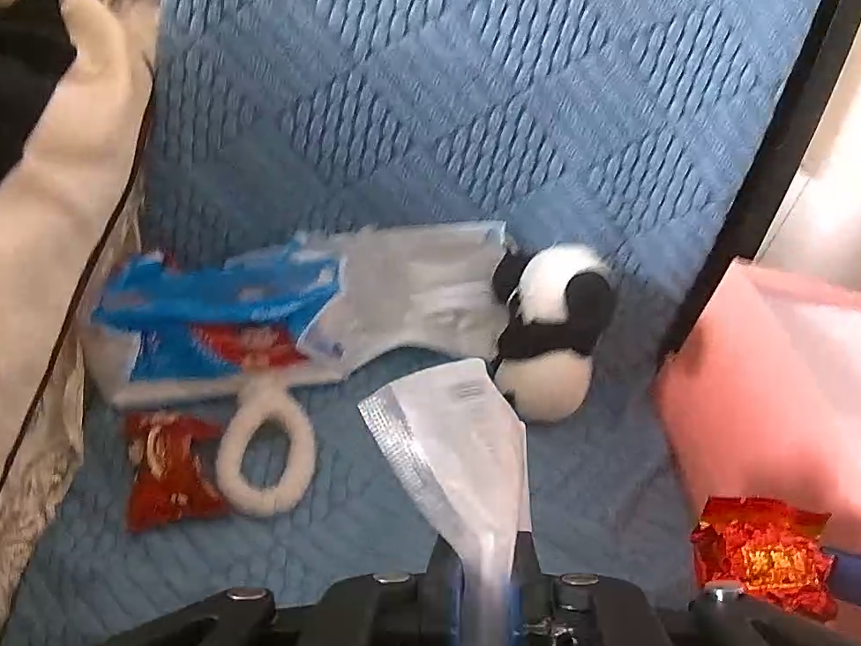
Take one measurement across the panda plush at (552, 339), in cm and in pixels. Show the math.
True size ~ 10.5 cm
Endpoints: (551, 421), (554, 246)
Size in the image = sqrt((554 - 551)**2 + (421 - 246)**2) = 175 px
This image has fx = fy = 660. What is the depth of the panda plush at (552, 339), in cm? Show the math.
Distance = focal length * true size / size in the image = 660 * 10.5 / 175 = 39.6 cm
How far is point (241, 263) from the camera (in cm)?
32.5
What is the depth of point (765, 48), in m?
0.322
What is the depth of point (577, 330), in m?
0.373
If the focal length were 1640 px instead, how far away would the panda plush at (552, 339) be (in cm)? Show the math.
Distance = focal length * true size / size in the image = 1640 * 10.5 / 175 = 98.4 cm
